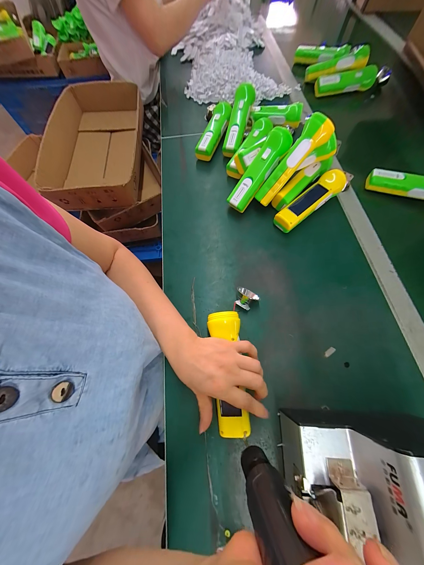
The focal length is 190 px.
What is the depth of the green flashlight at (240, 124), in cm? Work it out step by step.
Edges: (247, 82), (230, 157)
Real size ≈ 18.9 cm
Apparent size = √((247 - 230)² + (157 - 82)²) = 77 px
Distance from the camera = focal length · real size / apparent size = 190 · 18.9 / 77 = 46.6 cm
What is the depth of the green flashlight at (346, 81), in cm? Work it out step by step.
Edges: (314, 89), (377, 74)
Real size ≈ 19.7 cm
Apparent size = √((377 - 314)² + (89 - 74)²) = 65 px
Distance from the camera = focal length · real size / apparent size = 190 · 19.7 / 65 = 57.6 cm
